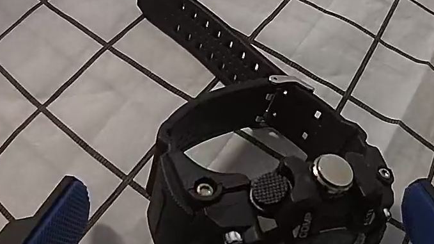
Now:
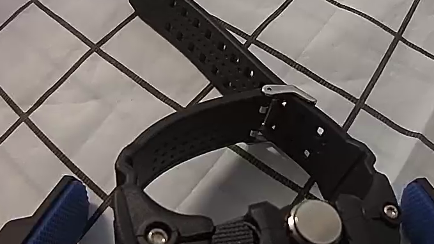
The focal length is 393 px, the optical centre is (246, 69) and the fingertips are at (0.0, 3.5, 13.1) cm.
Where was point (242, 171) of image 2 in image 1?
[248, 152]
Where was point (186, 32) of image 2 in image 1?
[194, 32]
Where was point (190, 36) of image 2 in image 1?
[197, 35]
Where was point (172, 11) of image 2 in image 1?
[181, 13]
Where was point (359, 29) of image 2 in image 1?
[343, 32]
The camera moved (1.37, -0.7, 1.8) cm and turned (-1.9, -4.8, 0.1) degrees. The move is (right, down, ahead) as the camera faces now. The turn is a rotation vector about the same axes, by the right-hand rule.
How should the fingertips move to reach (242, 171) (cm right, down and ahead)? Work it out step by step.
In image 1: (248, 152)
Lens distortion: small
Corrected for the turn = (248, 152) rotated by (1.9, 4.8, -0.1) degrees = (281, 139)
Parallax in x = 281 - 242 = 39 px
Pixels from centre = 281 - 246 = 35 px
Depth = (focal length * move right - pixels from centre * move ahead) / parallax = (393 * 1.37 - 35 * 1.8) / 39 = (538.41 - 63) / 39 = 475.41 / 39 = 12.2 cm
Right of the camera = (x - centre x) * depth / focal length = (242 - 246) * 12.2 / 393 = -0.1 cm
Down from the camera = (y - centre y) * depth / focal length = (171 - 69) * 12.2 / 393 = 3.2 cm
Offset = (right, down, depth) - fingertips = (-0.1, 3.2, 12.2) - (0.0, 3.5, 13.1) = (-0.1, -0.3, -0.9) cm
Between the fingers? yes
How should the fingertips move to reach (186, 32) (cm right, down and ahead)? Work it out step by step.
In image 1: (194, 32)
Lens distortion: small
Corrected for the turn = (194, 32) rotated by (1.9, 4.8, -0.1) degrees = (227, 19)
Parallax in x = 227 - 186 = 41 px
Pixels from centre = 227 - 246 = -19 px
Depth = (focal length * move right - pixels from centre * move ahead) / parallax = (393 * 1.37 - (-19) * 1.8) / 41 = (538.41 - (-34.2)) / 41 = 572.61 / 41 = 14.0 cm
Right of the camera = (x - centre x) * depth / focal length = (186 - 246) * 14.0 / 393 = -2.1 cm
Down from the camera = (y - centre y) * depth / focal length = (32 - 69) * 14.0 / 393 = -1.3 cm
Offset = (right, down, depth) - fingertips = (-2.1, -1.3, 14.0) - (0.0, 3.5, 13.1) = (-2.1, -4.8, 0.9) cm
Between the fingers? no
